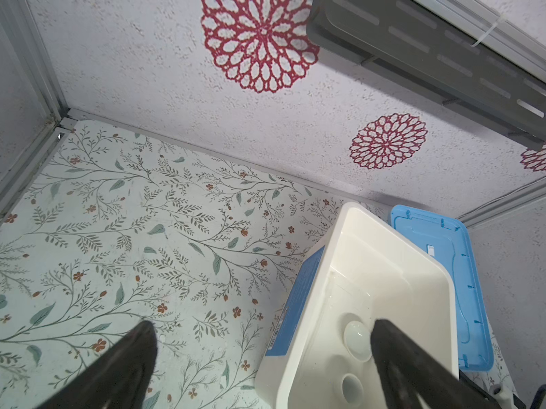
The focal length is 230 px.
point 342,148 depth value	58.7 cm
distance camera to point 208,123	53.6 cm
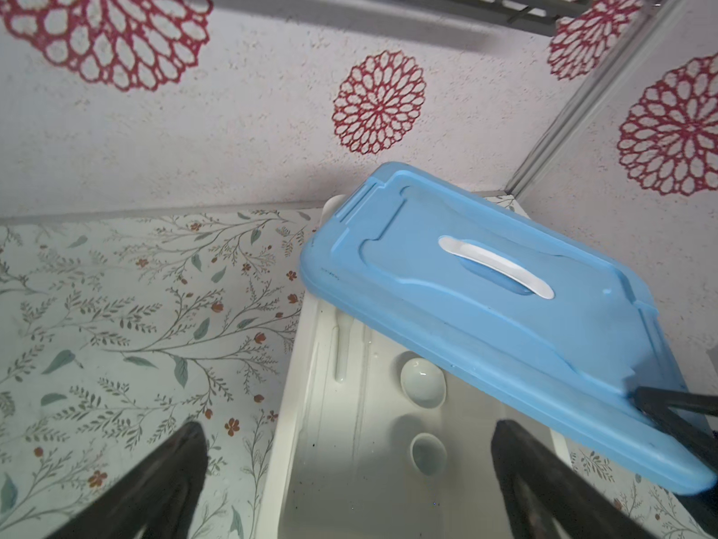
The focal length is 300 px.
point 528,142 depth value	71.2 cm
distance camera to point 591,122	65.3 cm
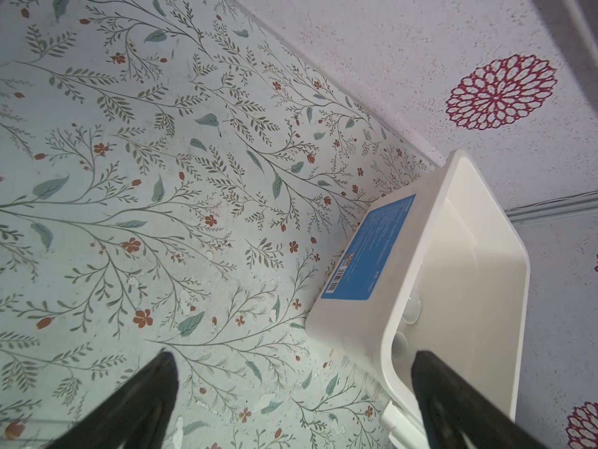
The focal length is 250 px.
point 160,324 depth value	28.2 cm
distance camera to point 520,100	49.6 cm
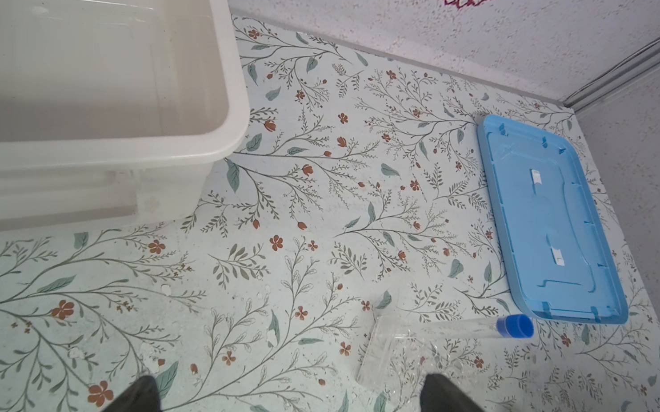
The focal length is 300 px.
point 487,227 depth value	50.3 cm
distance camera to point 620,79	72.2 cm
